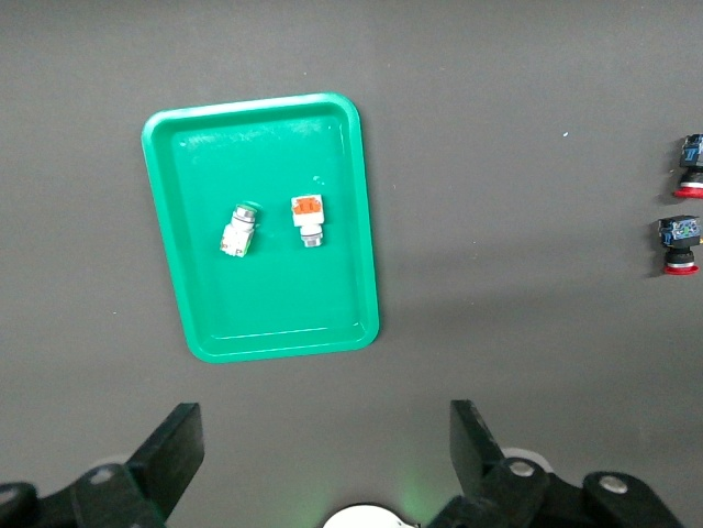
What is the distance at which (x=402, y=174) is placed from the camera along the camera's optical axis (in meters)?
0.551

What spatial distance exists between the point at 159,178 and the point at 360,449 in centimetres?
48.5

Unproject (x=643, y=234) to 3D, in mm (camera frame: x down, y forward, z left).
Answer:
(-46, 576, -394)

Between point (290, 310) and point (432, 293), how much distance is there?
0.199 metres

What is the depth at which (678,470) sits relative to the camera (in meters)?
0.680

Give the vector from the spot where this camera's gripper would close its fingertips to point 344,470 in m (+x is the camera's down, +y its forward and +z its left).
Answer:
(0.257, 0.507, 0.006)

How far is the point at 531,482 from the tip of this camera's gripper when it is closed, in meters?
0.083

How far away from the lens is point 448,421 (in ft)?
2.133

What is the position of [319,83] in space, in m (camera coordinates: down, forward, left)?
(-0.227, 0.520, 0.044)

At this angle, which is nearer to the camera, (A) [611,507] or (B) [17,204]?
(A) [611,507]

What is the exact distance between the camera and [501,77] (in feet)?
1.709

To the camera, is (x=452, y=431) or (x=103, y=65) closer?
(x=452, y=431)

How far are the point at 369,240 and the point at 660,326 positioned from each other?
44.7 centimetres

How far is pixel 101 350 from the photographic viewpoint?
0.611 m

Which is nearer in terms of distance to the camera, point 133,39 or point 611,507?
point 611,507

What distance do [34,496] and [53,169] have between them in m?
0.569

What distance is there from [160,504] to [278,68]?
0.503 m

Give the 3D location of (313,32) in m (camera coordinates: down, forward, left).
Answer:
(-0.282, 0.505, 0.049)

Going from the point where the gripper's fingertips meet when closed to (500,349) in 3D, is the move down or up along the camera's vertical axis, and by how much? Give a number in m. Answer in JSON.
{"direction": "down", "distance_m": 0.055}

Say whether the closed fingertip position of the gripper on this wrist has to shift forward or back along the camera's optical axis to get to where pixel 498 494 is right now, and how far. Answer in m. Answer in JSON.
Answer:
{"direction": "back", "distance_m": 0.068}

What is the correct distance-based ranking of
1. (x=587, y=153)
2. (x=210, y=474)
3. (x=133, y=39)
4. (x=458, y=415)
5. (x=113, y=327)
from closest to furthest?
(x=458, y=415), (x=133, y=39), (x=587, y=153), (x=113, y=327), (x=210, y=474)

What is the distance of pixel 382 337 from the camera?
0.611 m

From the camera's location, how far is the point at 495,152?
54.5 centimetres

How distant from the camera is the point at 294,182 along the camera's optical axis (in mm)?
550

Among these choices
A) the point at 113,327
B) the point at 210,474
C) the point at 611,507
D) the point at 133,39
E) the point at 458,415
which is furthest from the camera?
the point at 210,474

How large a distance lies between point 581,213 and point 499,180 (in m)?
0.123

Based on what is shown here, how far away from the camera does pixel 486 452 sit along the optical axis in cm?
11.6
